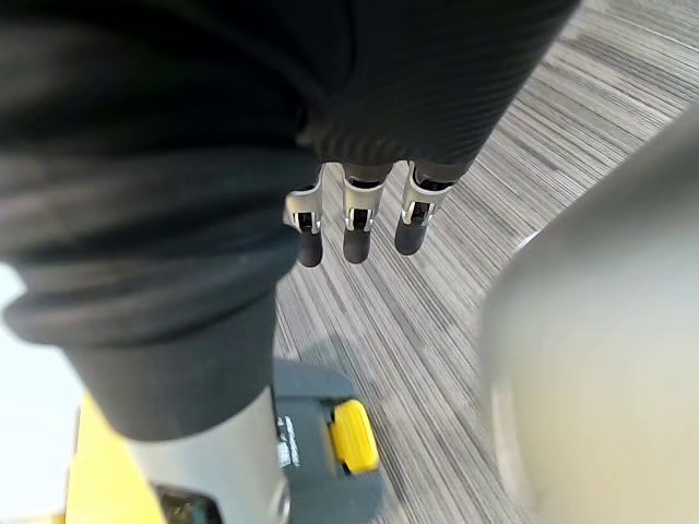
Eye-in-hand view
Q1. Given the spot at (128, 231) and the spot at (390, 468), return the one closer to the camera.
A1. The spot at (128, 231).

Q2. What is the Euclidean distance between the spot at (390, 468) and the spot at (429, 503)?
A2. 3.6 inches.

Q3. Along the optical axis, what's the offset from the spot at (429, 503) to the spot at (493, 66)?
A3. -20.9 inches.

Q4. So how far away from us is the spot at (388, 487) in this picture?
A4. 25.3 inches.

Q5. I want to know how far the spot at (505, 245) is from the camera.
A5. 24.4 inches.

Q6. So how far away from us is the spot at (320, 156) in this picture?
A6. 2.9 inches.

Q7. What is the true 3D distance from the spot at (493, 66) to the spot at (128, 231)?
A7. 2.5 inches.

